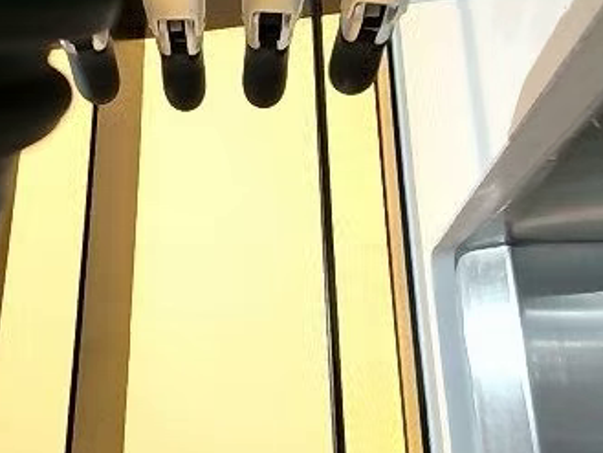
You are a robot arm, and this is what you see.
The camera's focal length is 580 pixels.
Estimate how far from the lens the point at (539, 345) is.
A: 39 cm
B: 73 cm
A
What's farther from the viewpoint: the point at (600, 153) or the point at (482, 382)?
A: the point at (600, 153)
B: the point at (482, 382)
B
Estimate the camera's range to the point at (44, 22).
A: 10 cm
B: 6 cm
B
